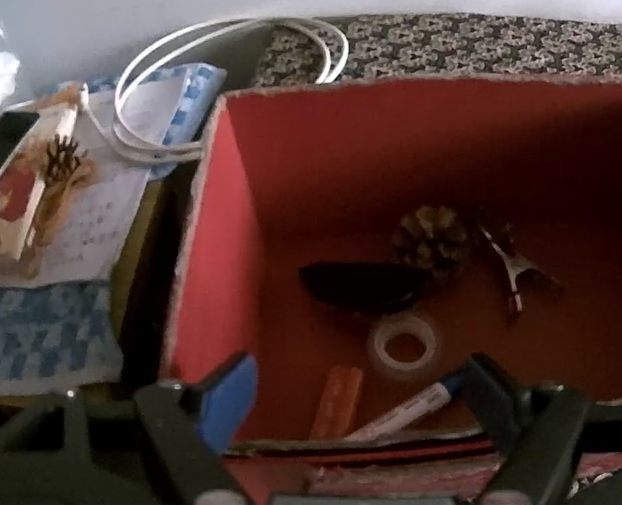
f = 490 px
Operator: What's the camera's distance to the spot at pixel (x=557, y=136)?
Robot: About 259 millimeters.
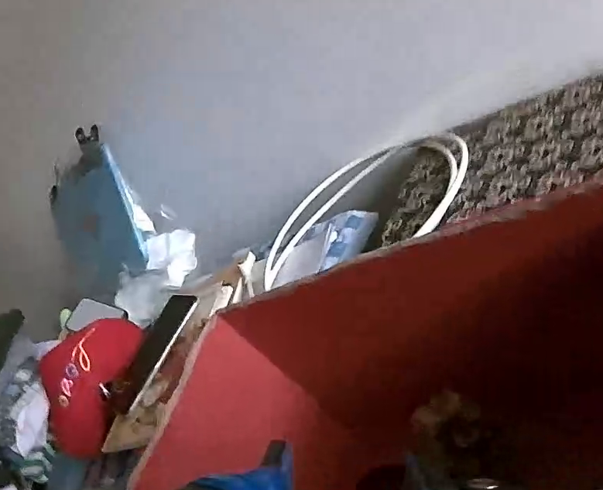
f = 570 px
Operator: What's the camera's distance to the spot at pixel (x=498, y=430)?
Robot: About 277 millimeters.
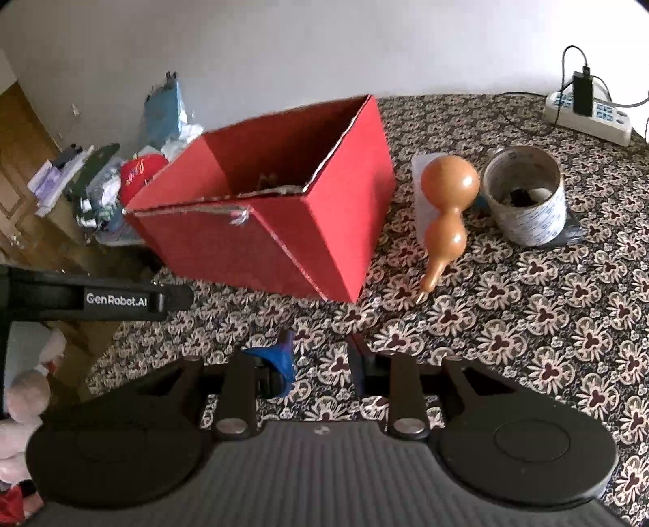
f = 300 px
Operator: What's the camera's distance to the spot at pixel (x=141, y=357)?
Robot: About 330 millimeters.
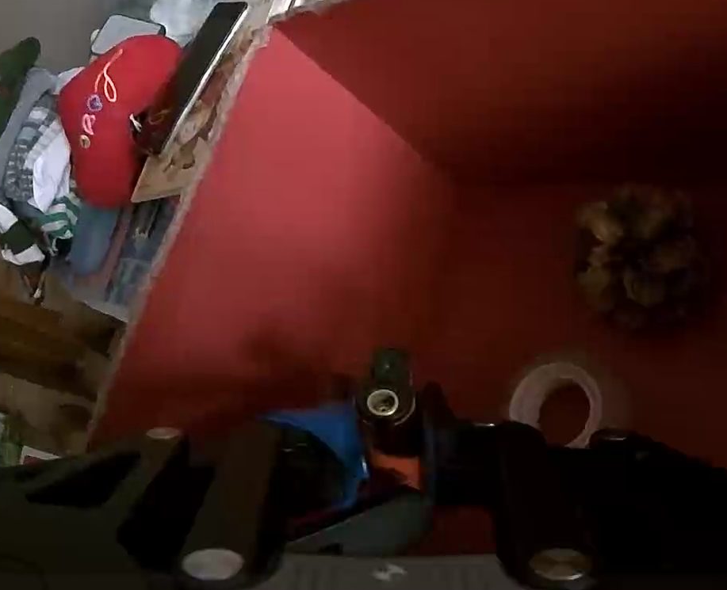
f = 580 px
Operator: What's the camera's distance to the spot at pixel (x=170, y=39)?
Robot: About 580 millimeters.
